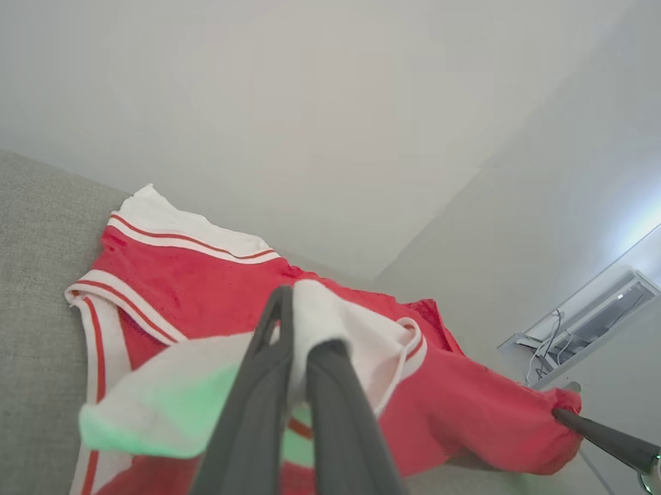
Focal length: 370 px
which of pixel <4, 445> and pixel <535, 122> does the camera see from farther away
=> pixel <535, 122>
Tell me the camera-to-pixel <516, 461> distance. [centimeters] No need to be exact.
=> roughly 34cm
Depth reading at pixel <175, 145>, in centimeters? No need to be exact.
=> roughly 49cm
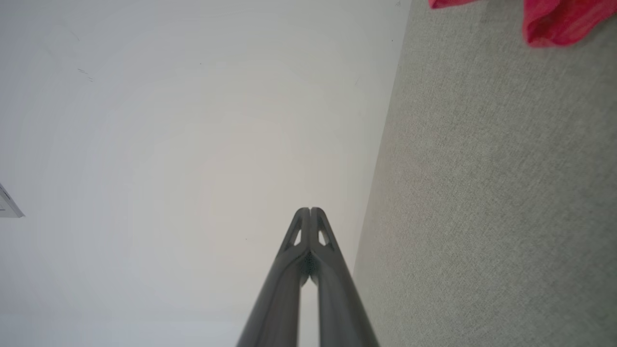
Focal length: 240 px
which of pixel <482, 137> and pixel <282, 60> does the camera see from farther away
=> pixel <282, 60>
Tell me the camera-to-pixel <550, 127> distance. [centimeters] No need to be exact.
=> roughly 12cm
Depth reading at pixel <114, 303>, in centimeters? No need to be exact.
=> roughly 84cm
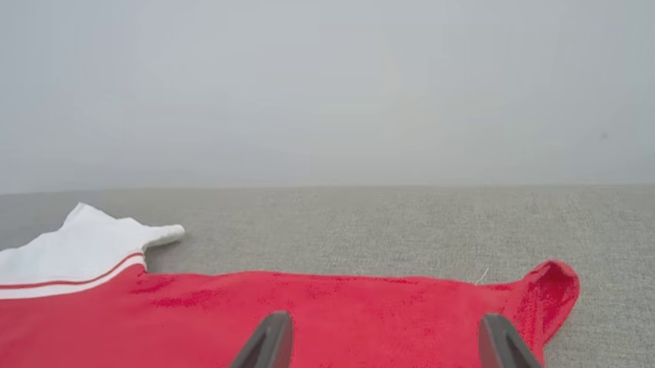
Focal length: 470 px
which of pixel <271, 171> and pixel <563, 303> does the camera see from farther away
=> pixel <271, 171>
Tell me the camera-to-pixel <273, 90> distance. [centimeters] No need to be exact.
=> roughly 59cm
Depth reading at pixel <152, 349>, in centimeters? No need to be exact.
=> roughly 28cm
